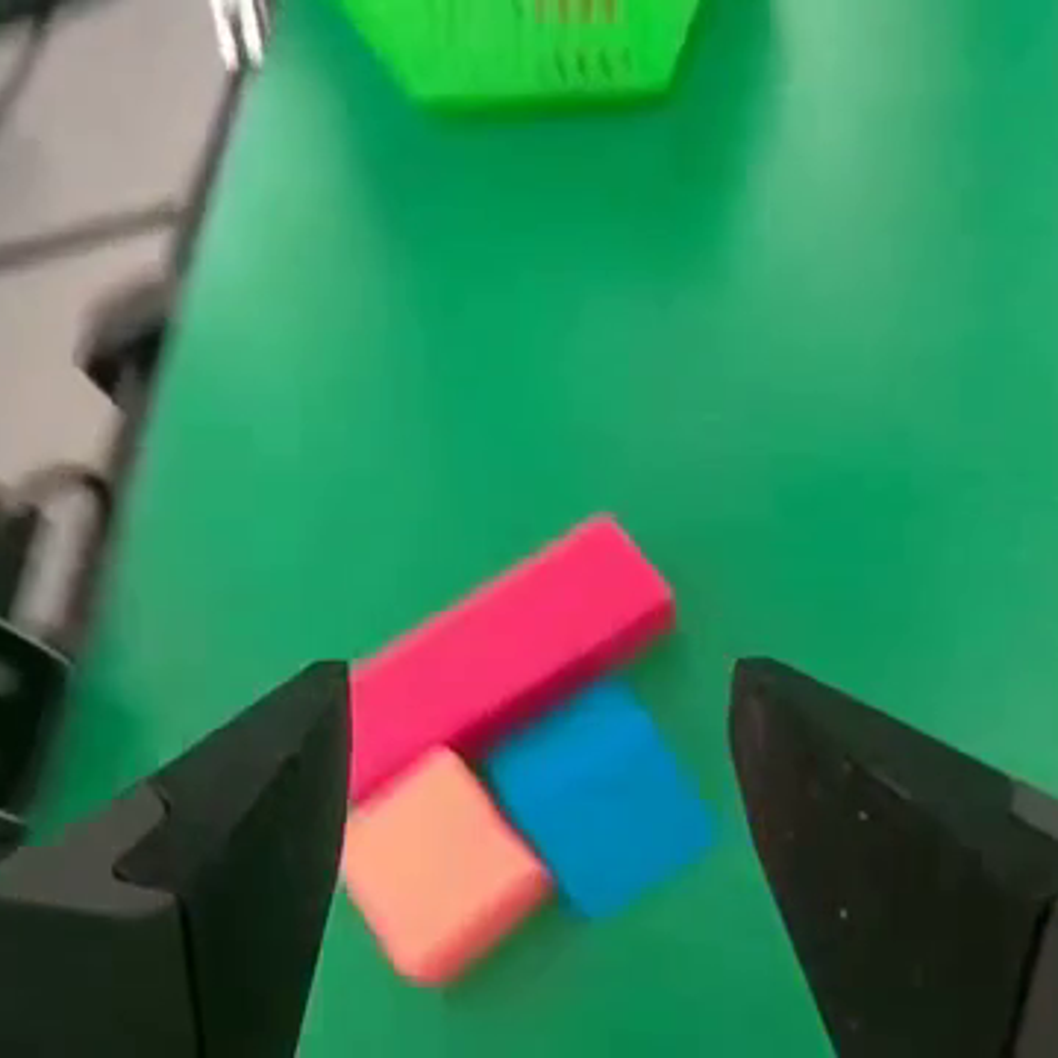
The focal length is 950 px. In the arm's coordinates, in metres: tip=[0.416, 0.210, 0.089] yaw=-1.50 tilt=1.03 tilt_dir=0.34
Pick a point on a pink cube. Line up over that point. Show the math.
Pink cube: at (442, 862)
Where the gripper would land: (688, 884)
Gap right in the picture ≈ -0.040 m
Gap up in the picture ≈ 0.003 m
Picture right, in the arm's axes = (cos(yaw), sin(yaw)) = (cos(-1.50), sin(-1.50)) = (0.071, -0.997)
Picture up, in the arm's axes = (-sin(yaw), cos(yaw)) = (0.997, 0.071)
Move = gap right × picture right + gap up × picture up = -0.040 × (0.071, -0.997) + 0.003 × (0.997, 0.071) = (0.000, 0.040) m
Goal = tip + move = (0.416, 0.210) + (0.000, 0.040) = (0.416, 0.250) m
Length of the move = √(0.000² + 0.040²) = 0.040 m
Lined up before the move (within 0.02 m)? 0.040 ≥ 0.02, so no
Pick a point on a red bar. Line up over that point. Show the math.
Red bar: at (504, 653)
Where the gripper would land: (688, 884)
Gap right in the picture ≈ -0.027 m
Gap up in the picture ≈ 0.042 m
Picture right, in the arm's axes = (cos(yaw), sin(yaw)) = (cos(-1.50), sin(-1.50)) = (0.071, -0.997)
Picture up, in the arm's axes = (-sin(yaw), cos(yaw)) = (0.997, 0.071)
Move = gap right × picture right + gap up × picture up = -0.027 × (0.071, -0.997) + 0.042 × (0.997, 0.071) = (0.040, 0.030) m
Goal = tip + move = (0.416, 0.210) + (0.040, 0.030) = (0.456, 0.240) m
Length of the move = √(0.040² + 0.030²) = 0.050 m
Lined up before the move (within 0.02 m)? 0.050 ≥ 0.02, so no
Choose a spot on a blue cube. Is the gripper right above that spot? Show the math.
Blue cube: at (598, 794)
Where the gripper would land: (688, 884)
Gap right in the picture ≈ -0.011 m
Gap up in the picture ≈ 0.012 m
Picture right, in the arm's axes = (cos(yaw), sin(yaw)) = (cos(-1.50), sin(-1.50)) = (0.071, -0.997)
Picture up, in the arm's axes = (-sin(yaw), cos(yaw)) = (0.997, 0.071)
Move = gap right × picture right + gap up × picture up = -0.011 × (0.071, -0.997) + 0.012 × (0.997, 0.071) = (0.011, 0.012) m
Goal = tip + move = (0.416, 0.210) + (0.011, 0.012) = (0.427, 0.222) m
Length of the move = √(0.011² + 0.012²) = 0.016 m
Lined up (within 0.02 m)? 0.016 < 0.02, so yes
